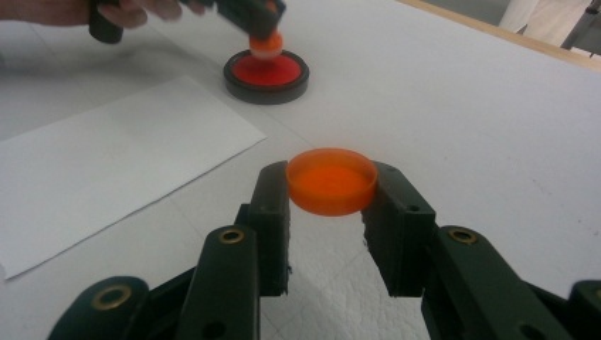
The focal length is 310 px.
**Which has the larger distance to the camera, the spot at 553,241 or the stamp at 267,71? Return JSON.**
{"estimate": "stamp at 267,71"}

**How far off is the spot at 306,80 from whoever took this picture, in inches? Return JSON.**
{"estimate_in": 9.5}

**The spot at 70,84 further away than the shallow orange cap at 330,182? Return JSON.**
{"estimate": true}

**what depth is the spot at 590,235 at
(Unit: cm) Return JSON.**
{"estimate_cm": 16.9}

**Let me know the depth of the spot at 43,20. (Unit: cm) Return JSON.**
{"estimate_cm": 23.8}

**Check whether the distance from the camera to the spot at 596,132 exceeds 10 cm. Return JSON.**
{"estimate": true}

